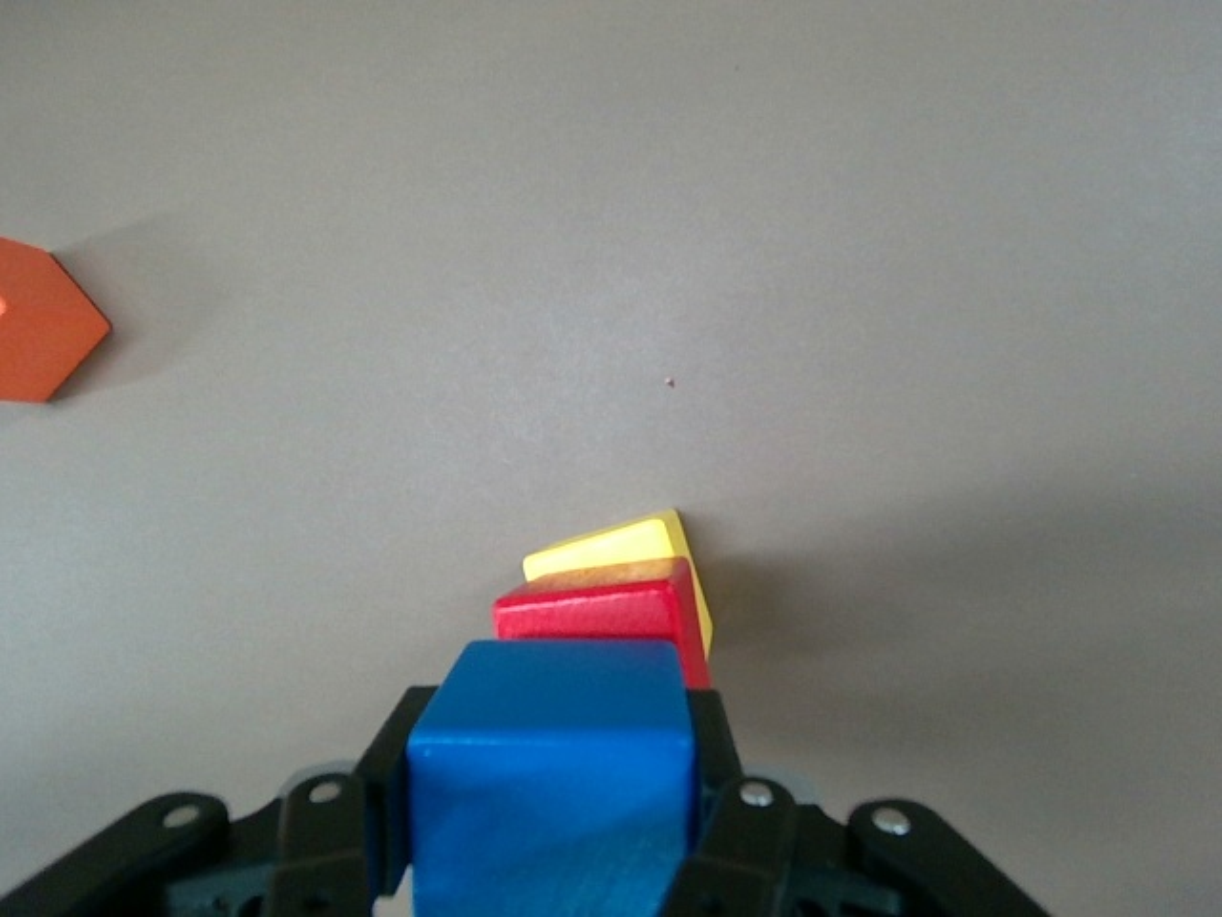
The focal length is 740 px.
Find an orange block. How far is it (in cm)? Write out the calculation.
Pixel: (52, 325)
Edges: (55, 258), (55, 390)
Size in pixels = 390 - 258 = 132 px
Physical size ~ 5.7 cm
Distance = focal length * physical size / size in pixels = 740 * 5.7 / 132 = 32.0 cm
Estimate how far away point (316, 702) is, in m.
0.308
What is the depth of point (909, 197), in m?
0.268
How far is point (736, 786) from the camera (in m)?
0.116
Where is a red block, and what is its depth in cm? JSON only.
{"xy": [642, 600], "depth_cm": 18.0}
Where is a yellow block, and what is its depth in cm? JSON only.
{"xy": [655, 535], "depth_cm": 23.7}
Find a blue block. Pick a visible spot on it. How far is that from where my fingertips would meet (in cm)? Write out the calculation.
Where the fingertips would meet: pixel (567, 730), depth ~ 16.4 cm
Blue block: pixel (554, 746), depth ~ 12.5 cm
Forward = object depth - fingertip depth = 12.5 - 16.4 = -3.9 cm
Right of the fingertips ~ 0.0 cm
Down from the fingertips ~ -1.2 cm
Distance = sqrt(forward**2 + right**2 + down**2) = sqrt((-3.9)**2 + 0.0**2 + (-1.2)**2) = 4.1 cm
